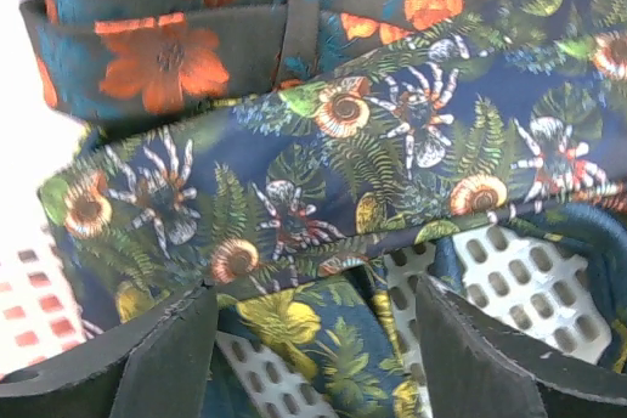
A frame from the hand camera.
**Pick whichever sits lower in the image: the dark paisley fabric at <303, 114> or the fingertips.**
the fingertips

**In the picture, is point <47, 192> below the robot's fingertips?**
no

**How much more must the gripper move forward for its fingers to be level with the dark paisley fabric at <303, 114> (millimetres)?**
50

